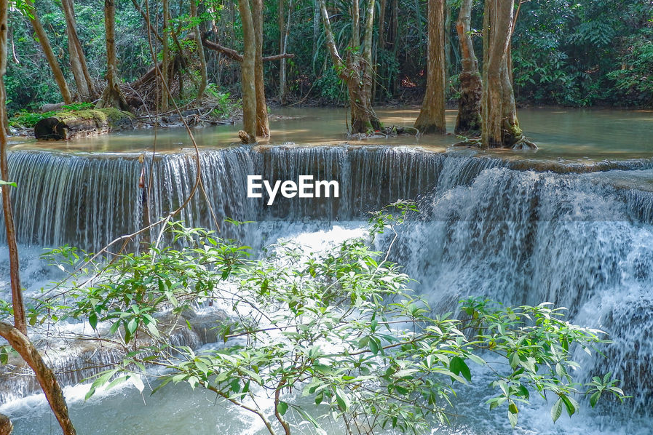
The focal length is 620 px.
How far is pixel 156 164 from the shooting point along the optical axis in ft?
27.8

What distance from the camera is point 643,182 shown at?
20.9 feet

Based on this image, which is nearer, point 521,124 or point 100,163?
point 100,163

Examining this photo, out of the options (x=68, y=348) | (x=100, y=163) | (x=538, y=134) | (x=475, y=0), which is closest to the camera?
(x=68, y=348)

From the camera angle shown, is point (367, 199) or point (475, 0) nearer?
point (367, 199)

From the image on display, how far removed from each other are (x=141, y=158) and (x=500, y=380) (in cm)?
216

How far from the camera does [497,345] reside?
90.3 inches

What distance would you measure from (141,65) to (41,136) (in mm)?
8732

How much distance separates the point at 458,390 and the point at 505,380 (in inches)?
149

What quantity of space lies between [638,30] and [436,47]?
28.3ft

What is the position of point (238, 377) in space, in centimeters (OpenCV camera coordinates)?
(-30, 55, 217)

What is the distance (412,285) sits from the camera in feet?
26.6

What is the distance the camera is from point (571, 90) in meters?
16.3

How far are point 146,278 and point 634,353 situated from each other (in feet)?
14.4

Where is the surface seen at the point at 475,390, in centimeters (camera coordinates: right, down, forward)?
(135, 157, 563)

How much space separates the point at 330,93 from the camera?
18054 millimetres

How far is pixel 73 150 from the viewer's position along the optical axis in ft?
30.3

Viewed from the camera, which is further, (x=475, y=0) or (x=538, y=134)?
(x=475, y=0)

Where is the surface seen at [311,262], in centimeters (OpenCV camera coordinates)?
(-7, 21, 293)

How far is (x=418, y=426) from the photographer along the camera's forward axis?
8.94ft

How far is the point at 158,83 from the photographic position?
12.6 meters

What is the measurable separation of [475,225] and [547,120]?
6.84 meters

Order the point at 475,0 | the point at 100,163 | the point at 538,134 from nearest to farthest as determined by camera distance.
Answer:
the point at 100,163
the point at 538,134
the point at 475,0
